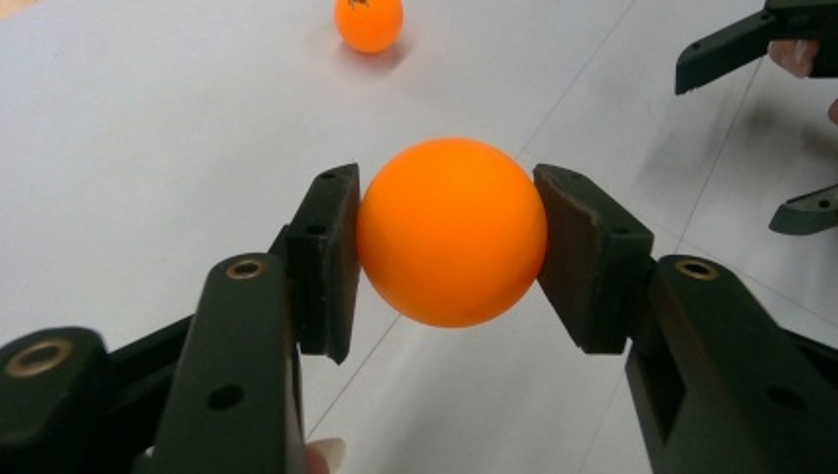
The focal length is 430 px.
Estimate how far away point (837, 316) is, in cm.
20.2
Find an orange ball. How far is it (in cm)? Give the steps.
Pixel: (374, 36)
Edge pixels: (336, 26), (400, 26)
Size in the image = 400 - 336 = 64 px
True size ≈ 3.6 cm
Distance = focal length × true size / size in the image = 430 × 3.6 / 64 = 24.2 cm
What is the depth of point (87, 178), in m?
0.209
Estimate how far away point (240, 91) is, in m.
0.243
